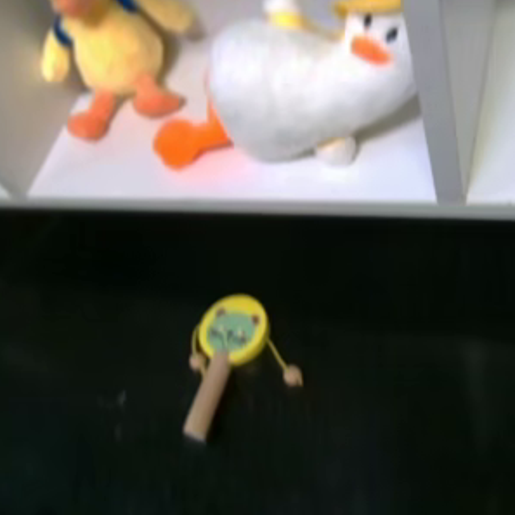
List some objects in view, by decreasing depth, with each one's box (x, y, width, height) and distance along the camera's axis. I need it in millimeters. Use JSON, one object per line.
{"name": "yellow rattle drum", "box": [184, 295, 119, 147], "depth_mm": 390}
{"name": "white shelf", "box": [28, 43, 407, 172], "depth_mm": 305}

